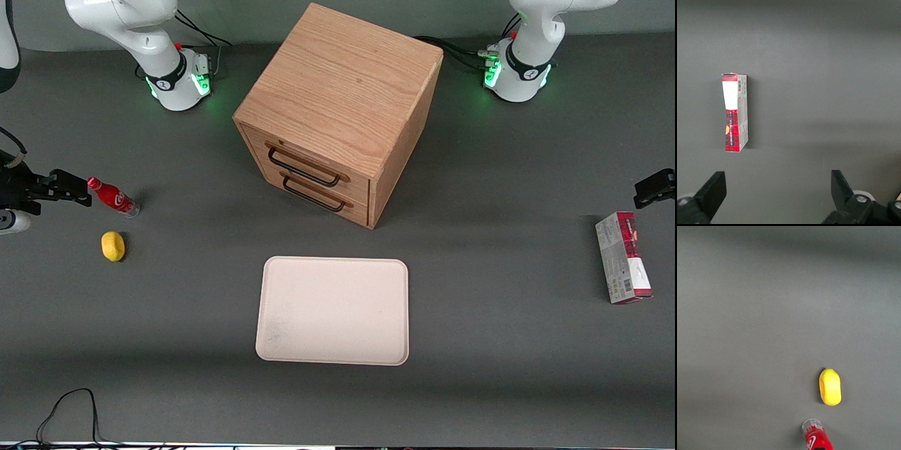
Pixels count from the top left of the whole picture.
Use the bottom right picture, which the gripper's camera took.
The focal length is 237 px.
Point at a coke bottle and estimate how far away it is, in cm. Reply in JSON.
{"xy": [817, 438], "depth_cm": 50.5}
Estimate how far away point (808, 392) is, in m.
0.577
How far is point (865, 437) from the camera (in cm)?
60.0
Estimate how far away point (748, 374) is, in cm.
57.1
